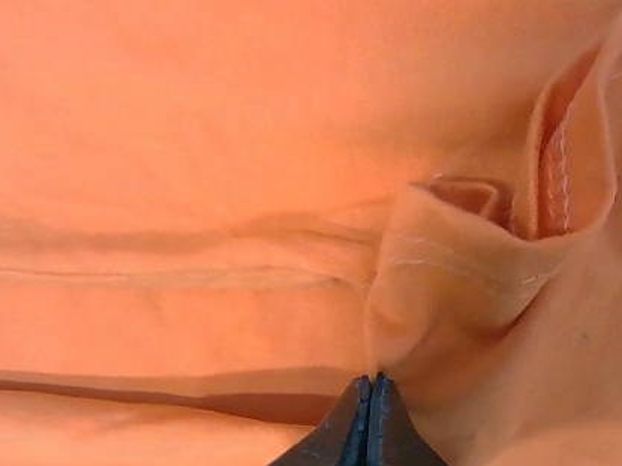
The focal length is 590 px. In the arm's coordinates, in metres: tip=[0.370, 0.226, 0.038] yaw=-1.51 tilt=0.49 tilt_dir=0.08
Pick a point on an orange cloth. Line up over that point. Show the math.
Orange cloth: at (207, 195)
Where the gripper would land: (376, 362)
Error right in the image ≈ -0.042 m
Error up in the image ≈ 0.047 m
Image right, in the arm's axes = (cos(yaw), sin(yaw)) = (cos(-1.51), sin(-1.51)) = (0.061, -0.998)
Image up, in the arm's axes = (-sin(yaw), cos(yaw)) = (0.998, 0.061)
Move = error right · image right + error up · image up = -0.042 · (0.061, -0.998) + 0.047 · (0.998, 0.061) = (0.044, 0.045) m
New position = tip + move = (0.370, 0.226) + (0.044, 0.045) = (0.414, 0.271) m
Length of the move = √(0.044² + 0.045²) = 0.063 m
Lined up before the move (within 0.02 m)? 0.063 ≥ 0.02, so no
